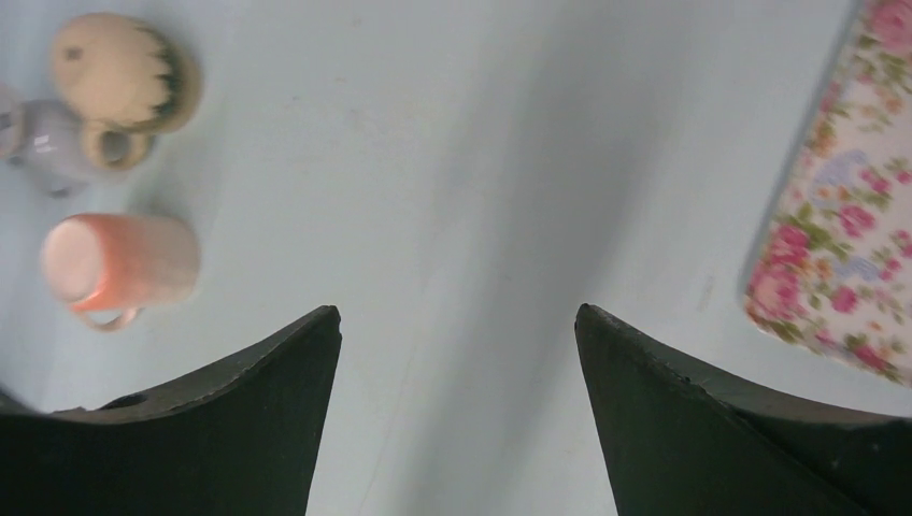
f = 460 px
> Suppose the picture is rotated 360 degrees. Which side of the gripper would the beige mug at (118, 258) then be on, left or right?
left
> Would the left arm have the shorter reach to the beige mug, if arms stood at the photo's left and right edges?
yes
